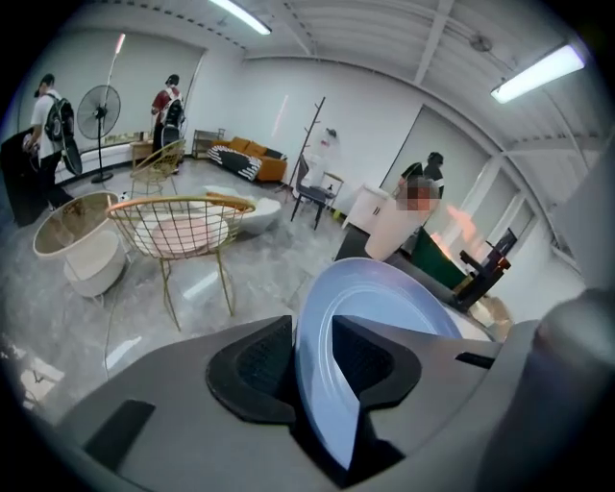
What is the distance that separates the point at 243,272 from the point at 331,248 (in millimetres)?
1028

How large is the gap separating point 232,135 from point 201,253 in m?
3.679

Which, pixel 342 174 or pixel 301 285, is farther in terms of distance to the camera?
pixel 342 174

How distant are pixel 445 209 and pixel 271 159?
10.623 ft

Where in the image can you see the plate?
[385, 298]

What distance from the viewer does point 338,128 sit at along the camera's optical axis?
207.2 centimetres

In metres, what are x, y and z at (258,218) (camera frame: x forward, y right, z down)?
(1.141, -0.439, -0.216)

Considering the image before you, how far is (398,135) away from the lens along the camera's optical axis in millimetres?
1838

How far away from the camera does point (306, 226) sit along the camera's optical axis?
189.6 cm

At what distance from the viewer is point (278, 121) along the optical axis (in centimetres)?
231.6

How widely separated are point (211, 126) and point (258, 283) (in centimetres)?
379.8

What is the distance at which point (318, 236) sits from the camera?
181.5 centimetres

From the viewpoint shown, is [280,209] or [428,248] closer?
[280,209]

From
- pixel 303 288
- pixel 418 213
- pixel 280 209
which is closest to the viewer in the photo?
pixel 418 213

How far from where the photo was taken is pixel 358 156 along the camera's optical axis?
7.148ft

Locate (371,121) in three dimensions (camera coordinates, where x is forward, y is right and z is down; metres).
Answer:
(1.867, 0.978, -2.029)

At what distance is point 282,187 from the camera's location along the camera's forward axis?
2697 mm

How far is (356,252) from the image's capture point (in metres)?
0.283
